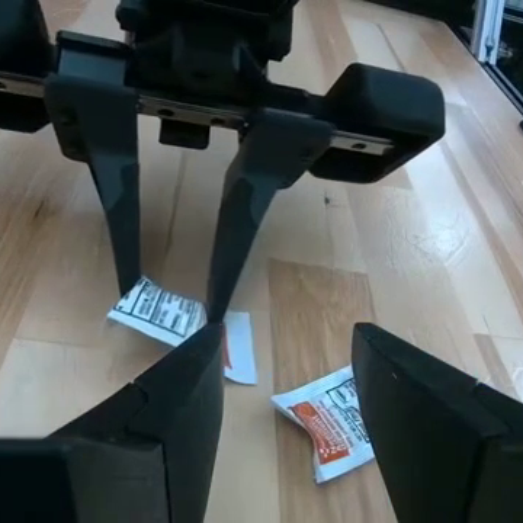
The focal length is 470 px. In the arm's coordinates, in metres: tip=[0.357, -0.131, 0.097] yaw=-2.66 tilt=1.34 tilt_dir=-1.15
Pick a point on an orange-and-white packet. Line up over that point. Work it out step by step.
Orange-and-white packet: pixel (318, 406)
Where the gripper would land: (237, 475)
Offset right in the image ~ 0.026 m
Offset up in the image ~ 0.026 m
Image right, in the arm's axes = (cos(yaw), sin(yaw)) = (cos(-2.66), sin(-2.66)) = (-0.886, -0.463)
Image up, in the arm's axes = (-sin(yaw), cos(yaw)) = (0.463, -0.886)
Move = offset right * image right + offset up * image up = 0.026 * (-0.886, -0.463) + 0.026 * (0.463, -0.886) = (-0.011, -0.035) m
Goal = tip + move = (0.357, -0.131) + (-0.011, -0.035) = (0.346, -0.166) m
Distance to move = sqrt((-0.011)**2 + (-0.035)**2) = 0.037 m
Lined up before the move (within 0.02 m)? 0.037 >= 0.02, so no
